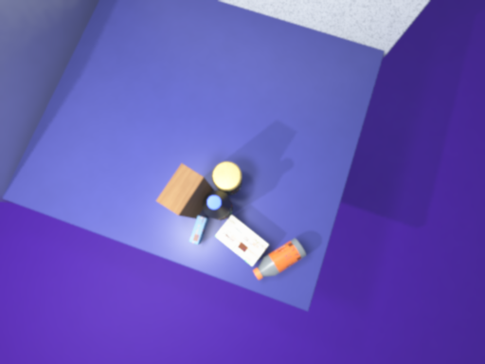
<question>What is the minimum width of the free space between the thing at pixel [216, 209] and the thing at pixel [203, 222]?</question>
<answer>10 mm</answer>
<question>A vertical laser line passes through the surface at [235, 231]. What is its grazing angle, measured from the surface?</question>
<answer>90°</answer>
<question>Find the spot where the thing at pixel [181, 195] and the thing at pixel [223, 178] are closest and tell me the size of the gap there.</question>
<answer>9 mm</answer>
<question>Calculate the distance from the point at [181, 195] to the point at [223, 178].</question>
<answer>141 mm</answer>
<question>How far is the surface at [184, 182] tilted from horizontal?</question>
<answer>0°</answer>
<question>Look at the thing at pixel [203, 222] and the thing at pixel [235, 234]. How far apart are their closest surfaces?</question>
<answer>35 mm</answer>
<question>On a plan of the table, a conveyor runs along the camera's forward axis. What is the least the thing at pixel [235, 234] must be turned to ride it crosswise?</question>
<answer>38°</answer>
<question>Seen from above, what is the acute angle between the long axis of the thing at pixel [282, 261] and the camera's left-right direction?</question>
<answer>32°</answer>
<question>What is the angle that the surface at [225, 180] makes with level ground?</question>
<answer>0°</answer>
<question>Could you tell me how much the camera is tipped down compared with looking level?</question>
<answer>80°</answer>
